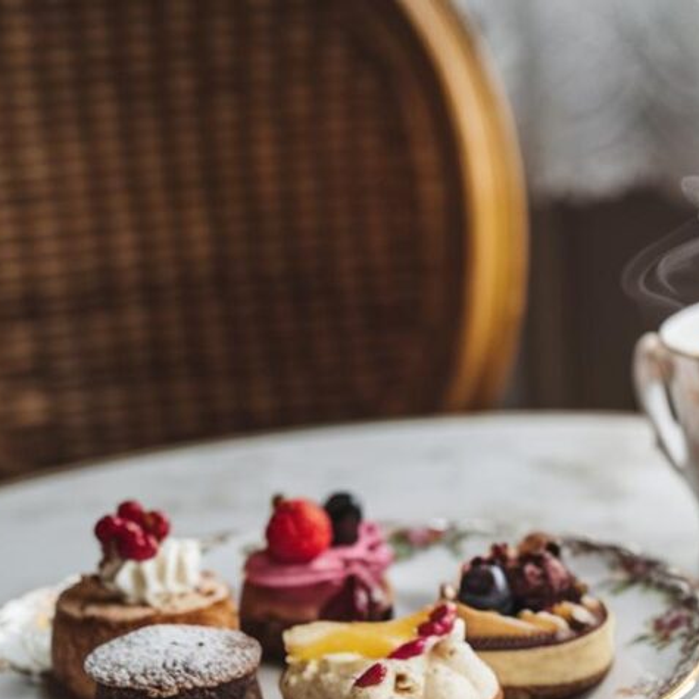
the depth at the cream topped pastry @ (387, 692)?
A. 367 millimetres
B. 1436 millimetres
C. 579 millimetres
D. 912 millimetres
D. 912 millimetres
